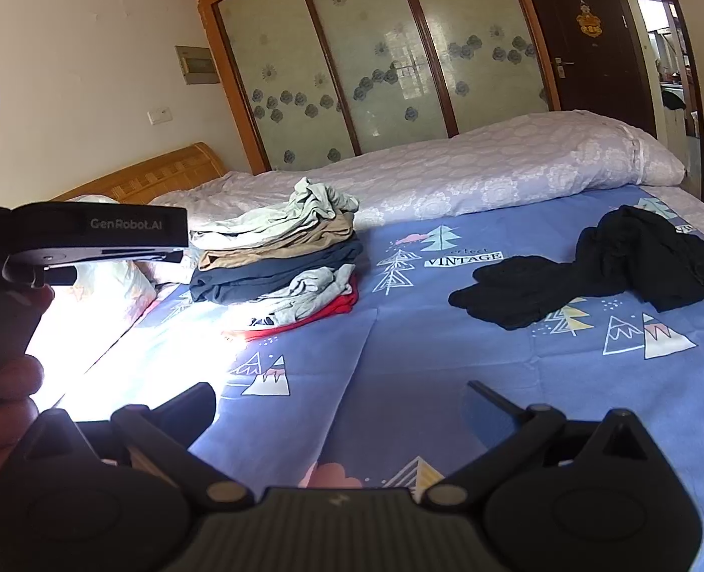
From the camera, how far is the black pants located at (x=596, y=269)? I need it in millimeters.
Approximately 491 mm.
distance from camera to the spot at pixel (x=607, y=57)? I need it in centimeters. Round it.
Approximately 172 cm.
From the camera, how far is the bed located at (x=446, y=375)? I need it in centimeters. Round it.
Approximately 47 cm.
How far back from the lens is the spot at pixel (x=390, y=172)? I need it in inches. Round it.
Approximately 52 in.
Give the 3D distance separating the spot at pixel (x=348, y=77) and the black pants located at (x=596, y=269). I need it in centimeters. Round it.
Approximately 210 cm.
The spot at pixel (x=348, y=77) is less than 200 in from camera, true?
Yes.
